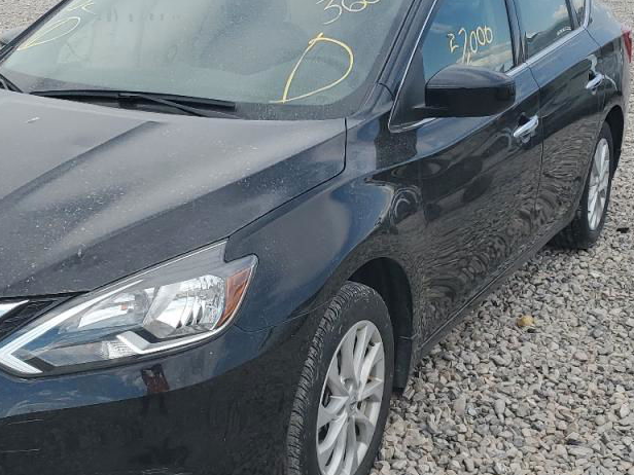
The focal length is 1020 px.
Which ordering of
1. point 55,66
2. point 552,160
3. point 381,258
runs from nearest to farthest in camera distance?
1. point 381,258
2. point 55,66
3. point 552,160

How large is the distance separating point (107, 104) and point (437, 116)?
3.69 ft

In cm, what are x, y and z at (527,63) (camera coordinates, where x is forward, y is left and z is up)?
(442, -90, 74)

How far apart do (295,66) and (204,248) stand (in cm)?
112

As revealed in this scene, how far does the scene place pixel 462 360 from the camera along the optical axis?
14.5 ft

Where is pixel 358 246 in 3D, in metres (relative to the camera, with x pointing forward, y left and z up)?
(2.97, -0.12, -0.03)

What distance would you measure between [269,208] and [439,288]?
3.52 feet

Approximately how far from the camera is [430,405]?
13.2 feet

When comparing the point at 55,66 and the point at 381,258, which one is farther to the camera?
the point at 55,66

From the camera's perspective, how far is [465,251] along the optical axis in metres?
3.83

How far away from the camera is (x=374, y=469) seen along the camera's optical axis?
3.55m

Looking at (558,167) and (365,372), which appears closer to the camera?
(365,372)

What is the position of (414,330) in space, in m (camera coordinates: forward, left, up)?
(3.49, -0.33, -0.32)

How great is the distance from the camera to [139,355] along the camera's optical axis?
8.13ft

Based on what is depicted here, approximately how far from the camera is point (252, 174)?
290 cm

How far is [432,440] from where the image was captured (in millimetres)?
3779

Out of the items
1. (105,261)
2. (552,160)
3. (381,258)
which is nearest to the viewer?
(105,261)

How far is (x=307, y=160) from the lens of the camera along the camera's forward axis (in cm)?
302

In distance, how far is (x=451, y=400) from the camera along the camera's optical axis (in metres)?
4.08

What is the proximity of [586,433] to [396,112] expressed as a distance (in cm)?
148

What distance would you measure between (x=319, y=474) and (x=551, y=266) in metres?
3.00

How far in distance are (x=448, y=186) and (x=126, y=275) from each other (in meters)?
1.41

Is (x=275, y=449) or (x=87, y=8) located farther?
(x=87, y=8)
